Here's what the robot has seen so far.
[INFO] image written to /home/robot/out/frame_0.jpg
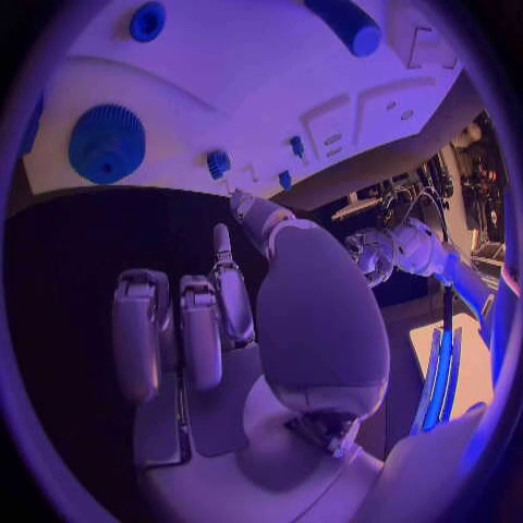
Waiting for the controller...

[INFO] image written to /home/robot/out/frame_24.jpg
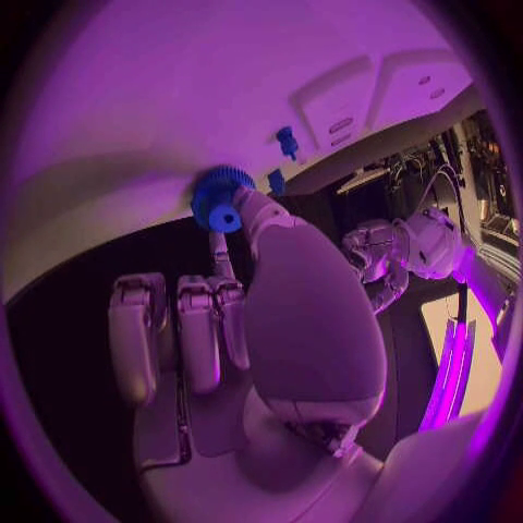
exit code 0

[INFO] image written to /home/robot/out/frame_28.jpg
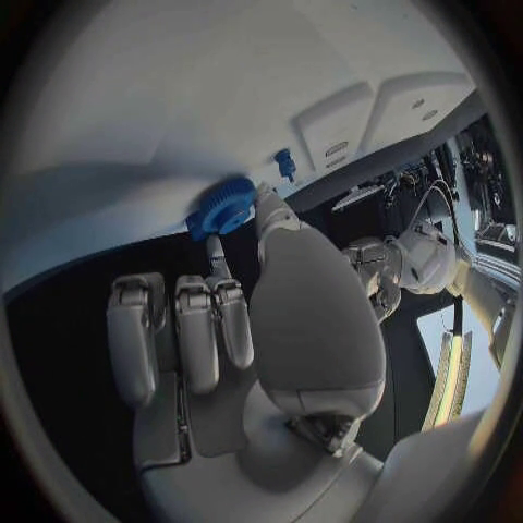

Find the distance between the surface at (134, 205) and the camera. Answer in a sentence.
From the lens, the surface at (134, 205) is about 0.080 m away.

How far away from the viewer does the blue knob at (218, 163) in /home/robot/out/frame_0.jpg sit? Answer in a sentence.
The camera is separated from the blue knob at (218, 163) in /home/robot/out/frame_0.jpg by 0.136 m.

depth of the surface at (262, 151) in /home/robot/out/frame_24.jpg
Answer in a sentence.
The distance from the camera to the surface at (262, 151) in /home/robot/out/frame_24.jpg is 0.120 m.

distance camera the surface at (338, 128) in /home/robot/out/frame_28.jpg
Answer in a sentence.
The surface at (338, 128) in /home/robot/out/frame_28.jpg is at a depth of 0.083 m.

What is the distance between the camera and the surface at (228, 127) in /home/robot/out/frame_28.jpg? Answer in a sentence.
From where the picture was taken, the surface at (228, 127) in /home/robot/out/frame_28.jpg is about 0.064 m away.

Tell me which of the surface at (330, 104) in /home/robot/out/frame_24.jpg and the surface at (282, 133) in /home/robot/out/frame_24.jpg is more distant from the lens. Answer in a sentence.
Checking the surface at (330, 104) in /home/robot/out/frame_24.jpg against the surface at (282, 133) in /home/robot/out/frame_24.jpg, the farther from the camera turns out to be the surface at (282, 133) in /home/robot/out/frame_24.jpg.

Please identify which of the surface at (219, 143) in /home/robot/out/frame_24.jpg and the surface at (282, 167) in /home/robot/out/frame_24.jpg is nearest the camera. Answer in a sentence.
Weighing the surface at (219, 143) in /home/robot/out/frame_24.jpg against the surface at (282, 167) in /home/robot/out/frame_24.jpg for camera distance, the nearer is the surface at (219, 143) in /home/robot/out/frame_24.jpg.

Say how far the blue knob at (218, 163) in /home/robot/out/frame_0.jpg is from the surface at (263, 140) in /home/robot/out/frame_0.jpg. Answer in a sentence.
The distance of the blue knob at (218, 163) in /home/robot/out/frame_0.jpg from the surface at (263, 140) in /home/robot/out/frame_0.jpg is about 0.058 m.

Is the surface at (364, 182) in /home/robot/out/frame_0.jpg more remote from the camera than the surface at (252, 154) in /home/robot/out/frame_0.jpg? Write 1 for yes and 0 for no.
1

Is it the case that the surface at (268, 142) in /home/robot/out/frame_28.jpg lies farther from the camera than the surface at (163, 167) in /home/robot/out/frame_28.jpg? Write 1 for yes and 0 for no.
1

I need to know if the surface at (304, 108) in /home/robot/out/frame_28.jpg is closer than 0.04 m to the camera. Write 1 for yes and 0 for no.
0

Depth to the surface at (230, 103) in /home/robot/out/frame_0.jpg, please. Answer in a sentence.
The camera sees the surface at (230, 103) in /home/robot/out/frame_0.jpg at a depth of 0.091 m.

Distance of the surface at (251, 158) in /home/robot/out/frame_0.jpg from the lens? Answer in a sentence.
The range from the camera to the surface at (251, 158) in /home/robot/out/frame_0.jpg is 0.177 m.

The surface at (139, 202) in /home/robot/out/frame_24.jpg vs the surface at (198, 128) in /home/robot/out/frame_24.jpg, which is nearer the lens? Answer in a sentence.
Between the surface at (139, 202) in /home/robot/out/frame_24.jpg and the surface at (198, 128) in /home/robot/out/frame_24.jpg, the one that comes first in depth is the surface at (198, 128) in /home/robot/out/frame_24.jpg.

